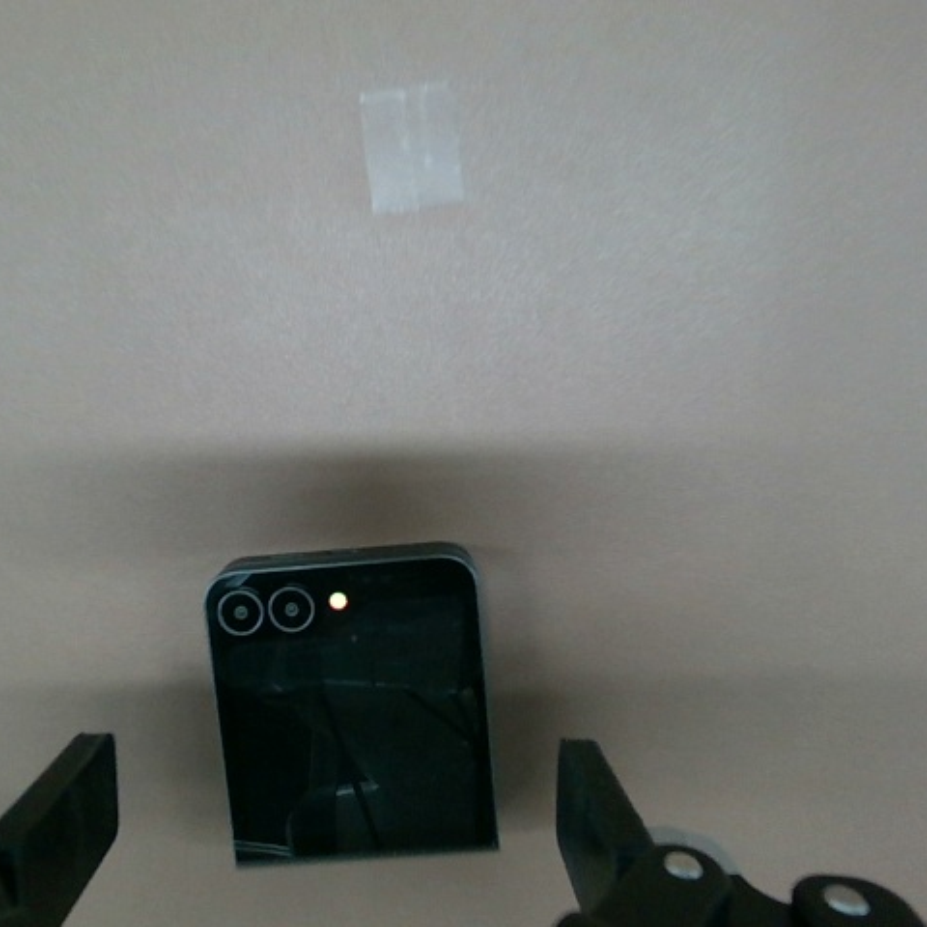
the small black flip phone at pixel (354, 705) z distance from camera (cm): 18.6
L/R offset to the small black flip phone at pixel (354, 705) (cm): right 0.2
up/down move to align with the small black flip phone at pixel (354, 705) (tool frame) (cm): up 0.2
